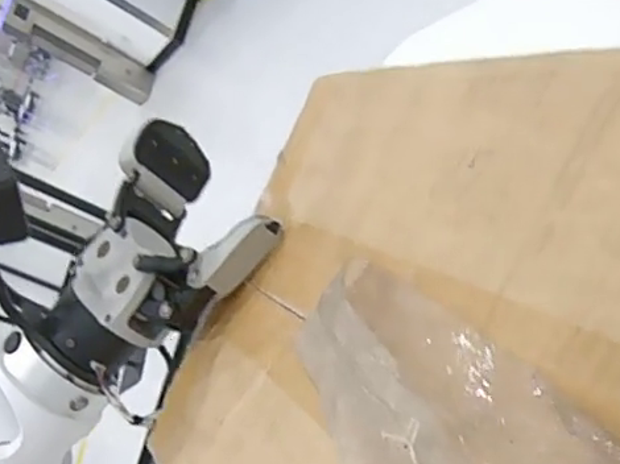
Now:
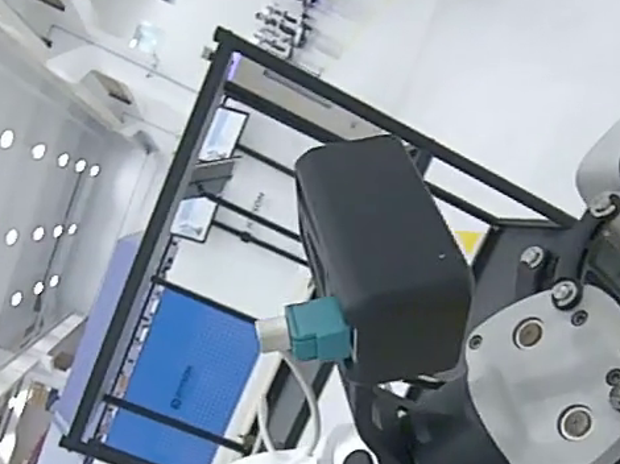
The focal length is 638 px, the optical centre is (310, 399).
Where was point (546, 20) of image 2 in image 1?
[238, 130]
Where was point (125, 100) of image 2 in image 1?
out of view
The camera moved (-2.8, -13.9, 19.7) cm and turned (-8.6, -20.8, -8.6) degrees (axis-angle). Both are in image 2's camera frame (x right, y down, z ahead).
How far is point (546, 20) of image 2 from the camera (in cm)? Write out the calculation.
Same point in image 1: (238, 130)
Lens distortion: too large to triangulate
Depth by eye ≈ 250.1 cm
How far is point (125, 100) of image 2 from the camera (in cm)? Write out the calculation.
Same point in image 1: out of view, so can't triangulate
Depth by eye ≈ 564.7 cm
